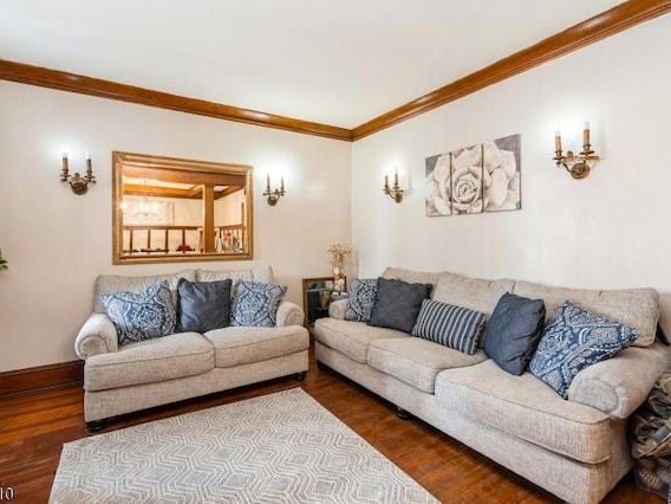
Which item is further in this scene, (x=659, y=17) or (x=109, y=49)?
(x=109, y=49)

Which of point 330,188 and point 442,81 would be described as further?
point 330,188

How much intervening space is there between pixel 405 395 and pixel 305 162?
2.88 meters

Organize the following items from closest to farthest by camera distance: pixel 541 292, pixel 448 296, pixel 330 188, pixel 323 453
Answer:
pixel 323 453, pixel 541 292, pixel 448 296, pixel 330 188

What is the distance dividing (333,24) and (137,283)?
103 inches

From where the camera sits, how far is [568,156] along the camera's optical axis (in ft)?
8.40

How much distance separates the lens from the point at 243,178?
4.00 metres

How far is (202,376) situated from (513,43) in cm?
336

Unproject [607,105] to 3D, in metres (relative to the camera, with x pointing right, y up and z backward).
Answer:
(1.76, 0.95, -2.44)

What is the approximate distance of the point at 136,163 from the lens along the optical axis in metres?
3.44

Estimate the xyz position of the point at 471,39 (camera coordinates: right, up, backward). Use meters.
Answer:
(0.97, 1.51, -2.66)

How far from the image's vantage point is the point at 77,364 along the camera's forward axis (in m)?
3.19

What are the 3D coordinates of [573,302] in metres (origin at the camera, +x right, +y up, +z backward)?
(1.51, -0.32, -2.39)

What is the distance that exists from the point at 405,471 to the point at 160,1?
304 centimetres

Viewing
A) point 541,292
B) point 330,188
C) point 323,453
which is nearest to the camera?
point 323,453

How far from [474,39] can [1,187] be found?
3.80 metres

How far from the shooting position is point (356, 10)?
2.28 m

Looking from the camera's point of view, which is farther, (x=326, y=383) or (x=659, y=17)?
(x=326, y=383)

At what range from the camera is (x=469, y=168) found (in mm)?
3300

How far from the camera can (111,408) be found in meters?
2.43

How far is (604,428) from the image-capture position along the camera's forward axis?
1.66m

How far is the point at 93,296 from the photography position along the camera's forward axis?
324 cm

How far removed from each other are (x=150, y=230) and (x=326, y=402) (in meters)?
2.29
